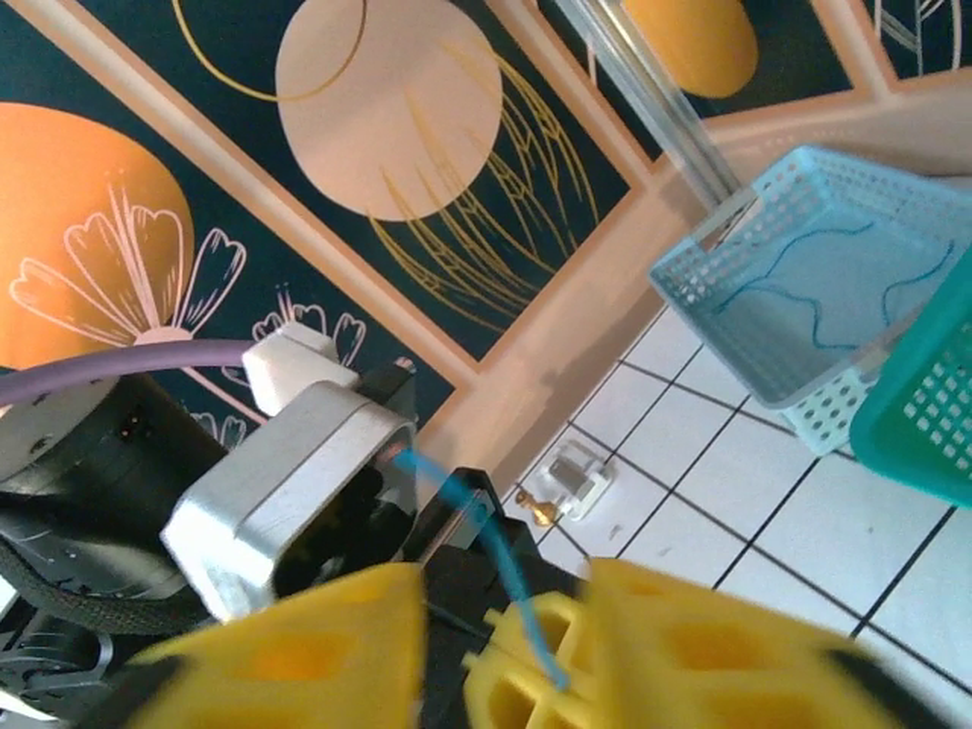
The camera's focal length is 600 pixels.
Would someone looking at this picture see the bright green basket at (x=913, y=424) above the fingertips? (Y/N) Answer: Y.
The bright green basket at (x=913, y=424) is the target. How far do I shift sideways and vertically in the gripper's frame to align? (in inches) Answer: Move 10.1 inches to the right and 4.6 inches down.
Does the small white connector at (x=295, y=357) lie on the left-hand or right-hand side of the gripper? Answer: Easy: left.
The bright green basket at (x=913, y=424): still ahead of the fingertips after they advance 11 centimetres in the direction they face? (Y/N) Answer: Y.
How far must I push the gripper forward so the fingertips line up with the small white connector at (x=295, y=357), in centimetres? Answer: The small white connector at (x=295, y=357): 5.7 centimetres.
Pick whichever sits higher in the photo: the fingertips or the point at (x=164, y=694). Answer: The fingertips are higher in the photo.
